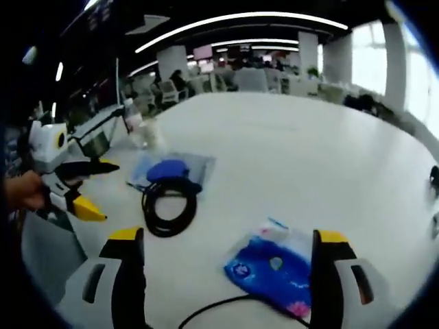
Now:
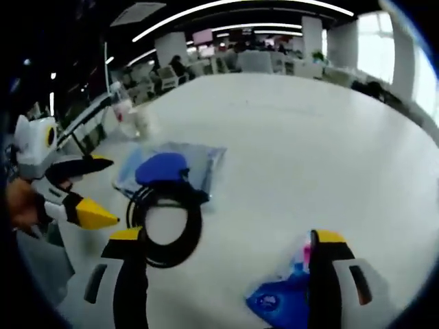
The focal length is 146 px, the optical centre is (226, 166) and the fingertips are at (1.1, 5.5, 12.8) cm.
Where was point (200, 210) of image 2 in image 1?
[196, 198]
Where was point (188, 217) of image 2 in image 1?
[187, 203]
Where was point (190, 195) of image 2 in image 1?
[189, 188]
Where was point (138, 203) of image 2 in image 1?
[149, 195]
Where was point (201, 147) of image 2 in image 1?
[198, 156]
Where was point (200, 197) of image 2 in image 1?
[196, 188]
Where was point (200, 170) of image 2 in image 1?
[197, 172]
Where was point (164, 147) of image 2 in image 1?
[169, 155]
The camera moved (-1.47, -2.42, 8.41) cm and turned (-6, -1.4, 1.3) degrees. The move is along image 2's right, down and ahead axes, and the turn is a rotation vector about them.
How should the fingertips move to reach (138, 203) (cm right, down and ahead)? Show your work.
In image 1: (149, 195)
Lens distortion: too large to triangulate
Depth ≈ 17.7 cm
Right of the camera ≈ -12.5 cm
Down from the camera ≈ 5.3 cm
Offset = (right, down, depth) - fingertips = (-12.5, 5.3, 17.7) - (1.1, 5.5, 12.8) = (-13.6, -0.2, 4.9) cm
Is that point where the fingertips would close? no
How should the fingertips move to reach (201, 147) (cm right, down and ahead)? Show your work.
In image 1: (198, 156)
Lens distortion: small
Corrected for the turn = (198, 156) rotated by (6, 1.4, -1.3) degrees = (201, 141)
Parallax in y = 141 - 147 = -6 px, too small to triangulate
Depth ≈ 25.1 cm
Right of the camera ≈ -4.4 cm
Down from the camera ≈ -3.5 cm
Offset = (right, down, depth) - fingertips = (-4.4, -3.5, 25.1) - (1.1, 5.5, 12.8) = (-5.5, -9.0, 12.3) cm
Is that point where the fingertips would close? no
